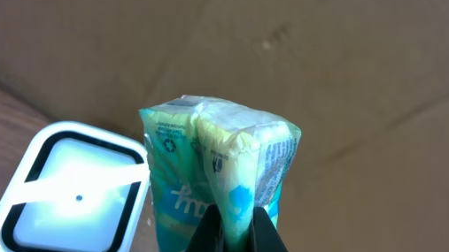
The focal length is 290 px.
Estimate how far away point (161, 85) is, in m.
0.232
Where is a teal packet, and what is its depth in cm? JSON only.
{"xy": [220, 144], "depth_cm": 8.1}
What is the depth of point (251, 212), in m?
0.080
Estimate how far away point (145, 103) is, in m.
0.253
